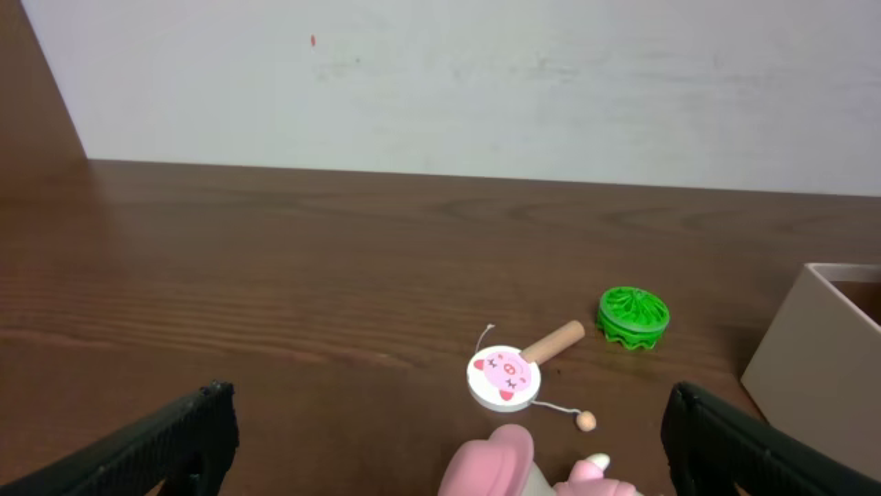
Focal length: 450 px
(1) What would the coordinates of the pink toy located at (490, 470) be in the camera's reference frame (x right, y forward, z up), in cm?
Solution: (2.0, 20.1, -10.0)
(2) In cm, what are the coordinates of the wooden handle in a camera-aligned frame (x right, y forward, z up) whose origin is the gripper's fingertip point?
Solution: (9.3, 24.0, -3.1)
